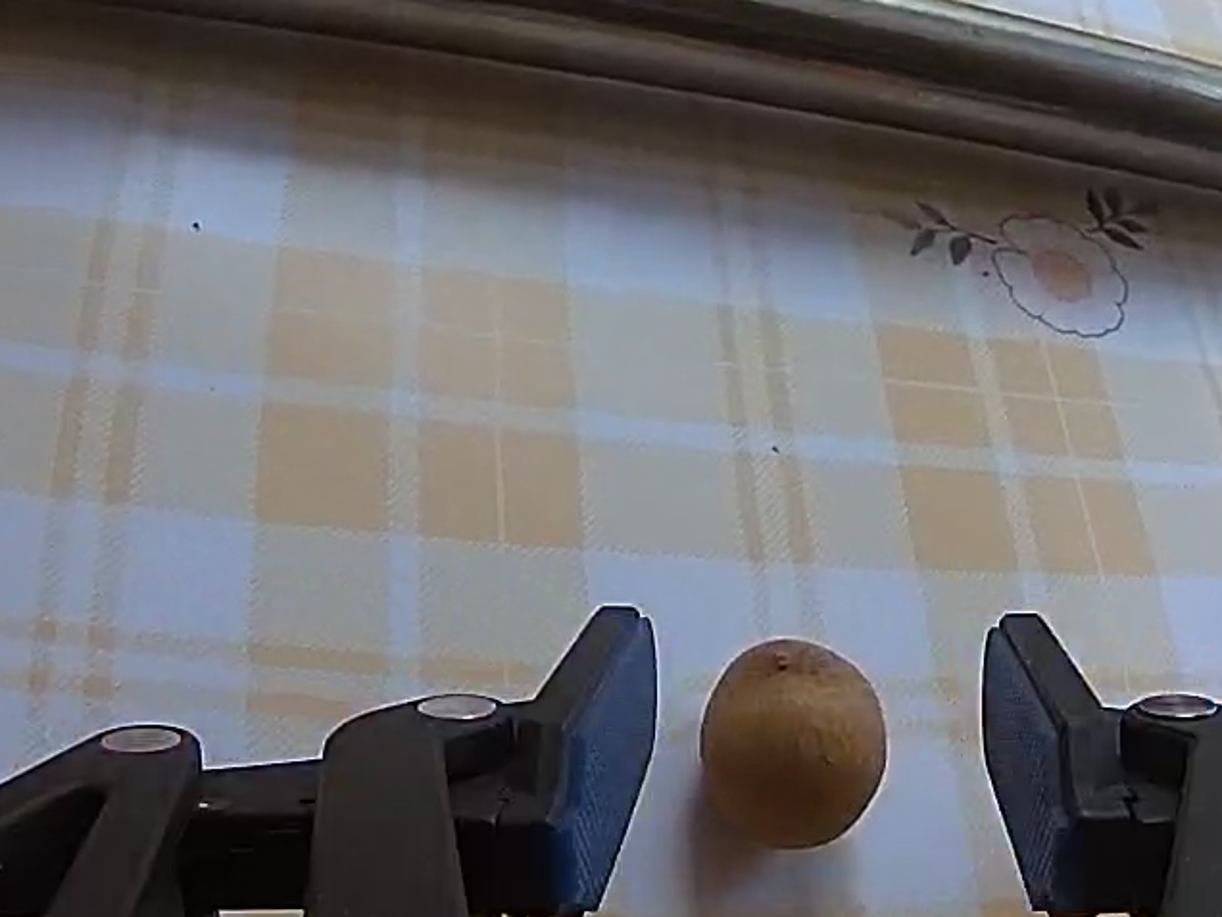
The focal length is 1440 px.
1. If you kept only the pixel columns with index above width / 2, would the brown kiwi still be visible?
yes
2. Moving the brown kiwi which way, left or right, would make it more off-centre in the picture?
right
